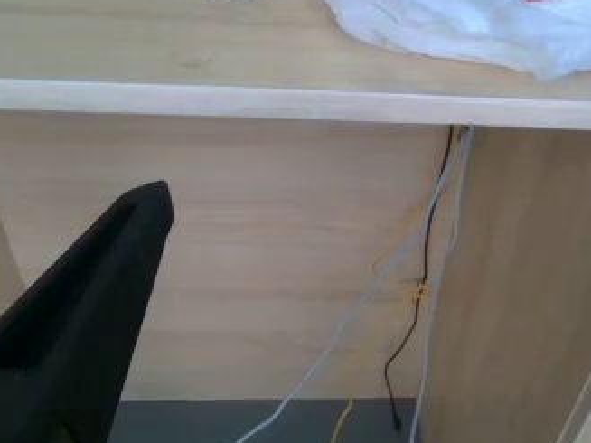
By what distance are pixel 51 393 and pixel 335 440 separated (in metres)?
1.223

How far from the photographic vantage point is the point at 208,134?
926 mm

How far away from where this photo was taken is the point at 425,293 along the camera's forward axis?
1083mm

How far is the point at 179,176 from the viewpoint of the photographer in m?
0.975

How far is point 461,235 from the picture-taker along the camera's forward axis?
3.084 ft

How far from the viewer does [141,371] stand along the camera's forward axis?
4.234 feet

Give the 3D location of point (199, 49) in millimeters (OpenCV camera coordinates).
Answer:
(-61, -111, 397)

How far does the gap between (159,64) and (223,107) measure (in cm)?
5.7

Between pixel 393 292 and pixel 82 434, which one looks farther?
pixel 393 292

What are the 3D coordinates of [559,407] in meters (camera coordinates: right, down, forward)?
(0.276, 0.195, 0.595)

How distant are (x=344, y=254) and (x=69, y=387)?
3.202ft

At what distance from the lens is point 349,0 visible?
1.376 feet

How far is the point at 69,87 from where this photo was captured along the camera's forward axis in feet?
1.149

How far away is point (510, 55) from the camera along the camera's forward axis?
1.093 feet

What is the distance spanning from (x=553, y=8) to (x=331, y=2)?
0.565ft

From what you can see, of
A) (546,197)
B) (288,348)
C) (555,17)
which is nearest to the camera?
(555,17)

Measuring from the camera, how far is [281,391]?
130.5cm

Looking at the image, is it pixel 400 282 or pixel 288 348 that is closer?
pixel 400 282

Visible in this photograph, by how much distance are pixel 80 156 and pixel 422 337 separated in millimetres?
696

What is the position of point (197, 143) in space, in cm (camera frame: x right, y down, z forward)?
(-14.5, -11.7, 93.5)

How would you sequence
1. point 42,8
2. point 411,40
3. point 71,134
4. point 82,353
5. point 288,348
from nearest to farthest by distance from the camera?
point 82,353
point 411,40
point 42,8
point 71,134
point 288,348

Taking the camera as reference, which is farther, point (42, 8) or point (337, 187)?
point (337, 187)

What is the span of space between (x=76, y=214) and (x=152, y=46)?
0.689 metres
